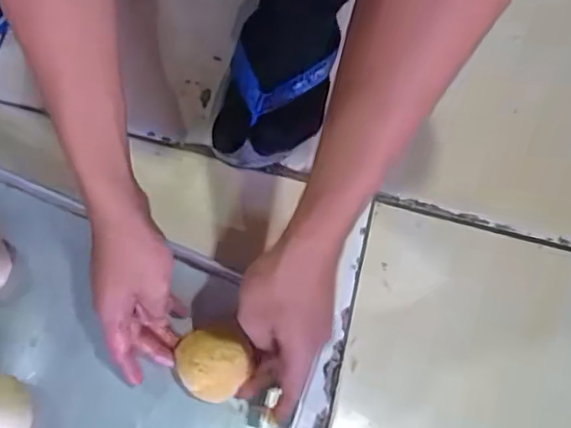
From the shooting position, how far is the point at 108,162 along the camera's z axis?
1.221ft

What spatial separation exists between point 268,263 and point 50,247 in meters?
0.232

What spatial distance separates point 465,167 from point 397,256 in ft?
0.728

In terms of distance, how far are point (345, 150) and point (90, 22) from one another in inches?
6.93

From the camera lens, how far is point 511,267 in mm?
576

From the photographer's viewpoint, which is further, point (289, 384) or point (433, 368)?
point (433, 368)

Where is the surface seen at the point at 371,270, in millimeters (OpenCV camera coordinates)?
(73, 53, 540)

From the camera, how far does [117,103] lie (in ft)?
1.218

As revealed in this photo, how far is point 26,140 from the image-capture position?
544 millimetres

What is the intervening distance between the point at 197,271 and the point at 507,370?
0.963ft

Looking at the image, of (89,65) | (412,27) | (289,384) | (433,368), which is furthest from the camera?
(433,368)

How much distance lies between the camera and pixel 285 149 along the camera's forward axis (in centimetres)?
55.4

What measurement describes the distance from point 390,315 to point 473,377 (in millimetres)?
91

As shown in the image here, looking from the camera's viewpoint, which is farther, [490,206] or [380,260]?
[490,206]

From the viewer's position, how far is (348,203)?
1.177 feet

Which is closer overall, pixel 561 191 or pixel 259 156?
pixel 259 156

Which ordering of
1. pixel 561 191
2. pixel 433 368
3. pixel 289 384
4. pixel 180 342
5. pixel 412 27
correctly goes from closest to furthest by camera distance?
pixel 412 27 < pixel 289 384 < pixel 180 342 < pixel 433 368 < pixel 561 191

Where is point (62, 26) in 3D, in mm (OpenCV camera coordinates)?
(-139, -117, 339)

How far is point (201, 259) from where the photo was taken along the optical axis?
0.516 metres

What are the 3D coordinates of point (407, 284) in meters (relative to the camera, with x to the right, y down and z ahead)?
(0.106, 0.066, 0.549)

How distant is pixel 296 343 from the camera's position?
1.261 ft

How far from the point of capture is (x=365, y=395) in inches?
19.78

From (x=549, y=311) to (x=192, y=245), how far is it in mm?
335
